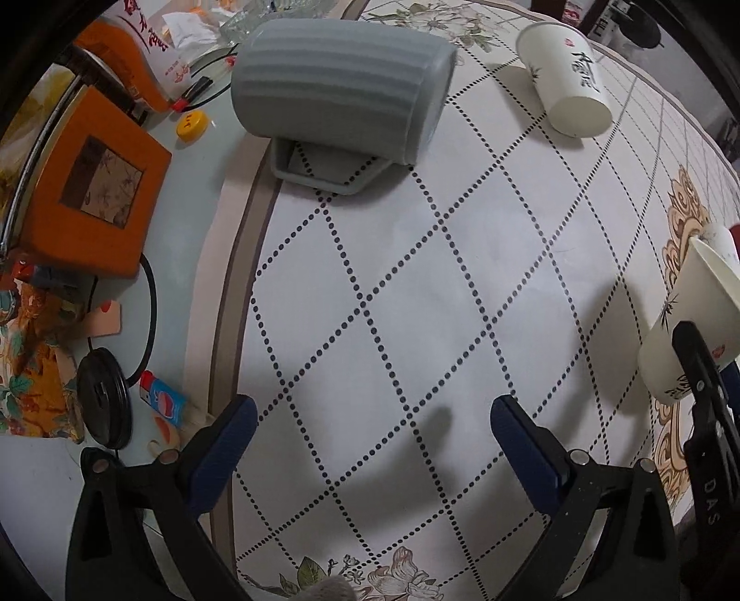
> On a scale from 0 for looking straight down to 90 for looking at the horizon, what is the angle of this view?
About 9°.
